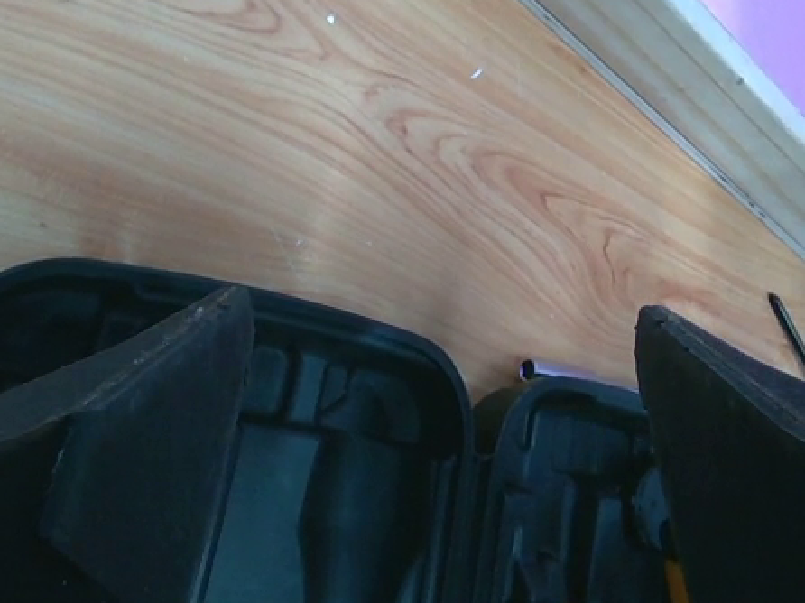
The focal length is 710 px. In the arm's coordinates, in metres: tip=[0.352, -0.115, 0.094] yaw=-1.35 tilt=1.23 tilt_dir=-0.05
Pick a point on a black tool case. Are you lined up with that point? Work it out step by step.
Black tool case: at (370, 515)
Where the gripper would land, going straight down: (326, 335)
Gap right in the picture ≈ 0.028 m
Gap up in the picture ≈ -0.048 m
Picture right, in the arm's axes = (cos(yaw), sin(yaw)) = (cos(-1.35), sin(-1.35)) = (0.219, -0.976)
Picture up, in the arm's axes = (-sin(yaw), cos(yaw)) = (0.976, 0.219)
Move = gap right × picture right + gap up × picture up = 0.028 × (0.219, -0.976) + (-0.048) × (0.976, 0.219) = (-0.041, -0.038) m
New position = tip + move = (0.352, -0.115) + (-0.041, -0.038) = (0.311, -0.153) m
Distance to move = √((-0.041)² + (-0.038)²) = 0.056 m
Lined up (within 0.02 m)? 0.056 ≥ 0.02, so no
